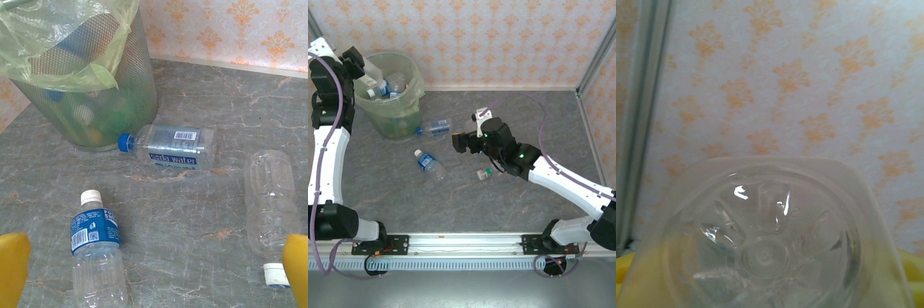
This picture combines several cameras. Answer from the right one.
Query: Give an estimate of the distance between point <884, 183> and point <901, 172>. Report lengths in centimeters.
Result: They're about 3.3 cm apart.
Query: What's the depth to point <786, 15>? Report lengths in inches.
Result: Point <786, 15> sits about 14.1 in away.
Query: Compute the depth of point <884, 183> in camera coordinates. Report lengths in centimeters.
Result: 43.3 cm, roughly.
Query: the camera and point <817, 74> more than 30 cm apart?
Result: yes
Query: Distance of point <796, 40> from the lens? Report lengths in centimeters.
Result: That's 36.9 cm.
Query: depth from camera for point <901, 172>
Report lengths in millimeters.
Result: It's 420 mm away.
